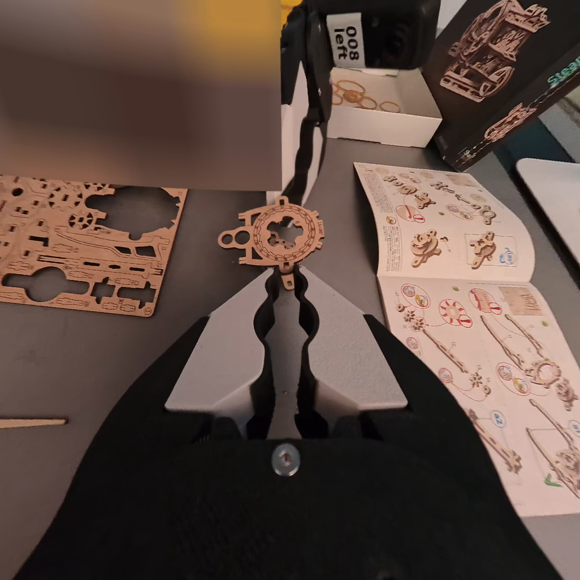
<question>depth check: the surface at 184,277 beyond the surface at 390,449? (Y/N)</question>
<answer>Y</answer>
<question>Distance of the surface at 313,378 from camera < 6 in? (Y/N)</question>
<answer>Y</answer>
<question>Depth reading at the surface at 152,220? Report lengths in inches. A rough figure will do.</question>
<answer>8</answer>
